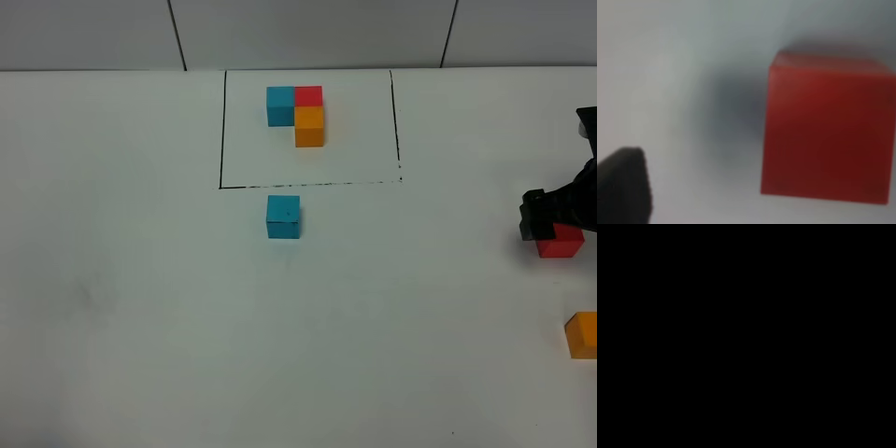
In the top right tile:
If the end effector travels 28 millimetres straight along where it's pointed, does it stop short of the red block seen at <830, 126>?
No.

